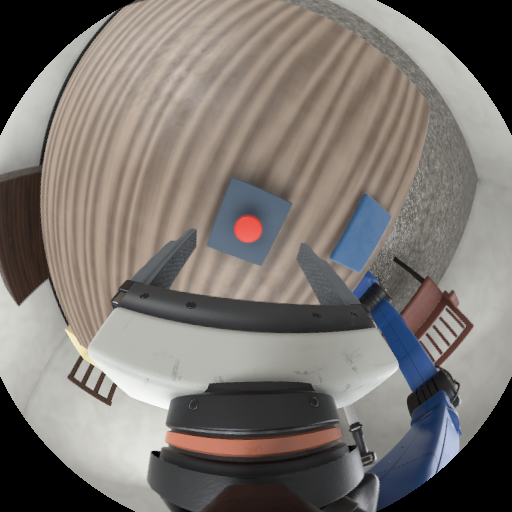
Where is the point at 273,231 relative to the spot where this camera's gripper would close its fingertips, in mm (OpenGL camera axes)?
(40, 29, -86)

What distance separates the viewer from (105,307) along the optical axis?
404 mm

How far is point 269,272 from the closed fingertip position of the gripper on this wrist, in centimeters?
17.5

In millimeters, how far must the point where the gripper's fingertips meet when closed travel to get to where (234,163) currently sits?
165

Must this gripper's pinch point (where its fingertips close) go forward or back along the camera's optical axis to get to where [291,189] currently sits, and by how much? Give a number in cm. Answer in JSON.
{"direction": "forward", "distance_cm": 8.8}

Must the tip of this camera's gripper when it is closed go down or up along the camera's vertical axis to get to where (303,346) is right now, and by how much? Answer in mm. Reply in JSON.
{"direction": "down", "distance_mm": 48}

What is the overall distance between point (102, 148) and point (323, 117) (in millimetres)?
474

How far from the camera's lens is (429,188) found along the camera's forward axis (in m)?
0.97

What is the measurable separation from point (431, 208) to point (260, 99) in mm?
2040

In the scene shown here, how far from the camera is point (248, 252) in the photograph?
12.14 inches

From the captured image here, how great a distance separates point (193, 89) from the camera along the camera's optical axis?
19.4cm

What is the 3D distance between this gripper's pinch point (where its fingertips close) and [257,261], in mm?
113

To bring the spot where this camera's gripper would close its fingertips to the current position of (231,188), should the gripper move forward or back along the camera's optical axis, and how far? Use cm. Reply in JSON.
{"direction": "forward", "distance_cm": 5.0}

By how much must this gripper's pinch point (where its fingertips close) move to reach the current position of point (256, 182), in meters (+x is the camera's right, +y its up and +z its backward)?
(0.010, 0.118, -0.080)

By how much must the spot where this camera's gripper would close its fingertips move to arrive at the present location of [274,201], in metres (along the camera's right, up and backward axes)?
(0.040, 0.076, -0.063)

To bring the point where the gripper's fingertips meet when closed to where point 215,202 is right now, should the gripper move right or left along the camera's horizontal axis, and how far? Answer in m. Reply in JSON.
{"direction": "left", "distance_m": 0.066}

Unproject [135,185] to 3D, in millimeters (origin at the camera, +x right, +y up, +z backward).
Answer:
(-246, 144, -267)

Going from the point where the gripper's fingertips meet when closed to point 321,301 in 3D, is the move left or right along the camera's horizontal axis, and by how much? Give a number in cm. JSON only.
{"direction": "right", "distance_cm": 6.6}

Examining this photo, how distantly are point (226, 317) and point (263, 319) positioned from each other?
0.02m

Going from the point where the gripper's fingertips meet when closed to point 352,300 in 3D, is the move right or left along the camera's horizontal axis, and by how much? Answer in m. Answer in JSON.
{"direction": "right", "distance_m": 0.079}
